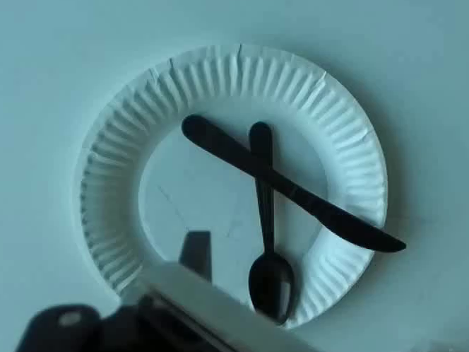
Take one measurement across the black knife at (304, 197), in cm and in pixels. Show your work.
Real span ≈ 18.1 cm
Endpoints: (182, 121), (391, 252)
Span in pixels = √((391 − 182)² + (252 − 121)²) = 247 px
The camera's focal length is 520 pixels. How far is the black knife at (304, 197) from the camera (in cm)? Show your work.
Depth = focal length × real span / span in pixels = 520 × 18.1 / 247 = 38.1 cm
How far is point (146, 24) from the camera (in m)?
0.339
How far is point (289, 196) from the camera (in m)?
0.371
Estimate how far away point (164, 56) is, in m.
0.347
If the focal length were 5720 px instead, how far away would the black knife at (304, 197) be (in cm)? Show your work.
Depth = focal length × real span / span in pixels = 5720 × 18.1 / 247 = 419.2 cm
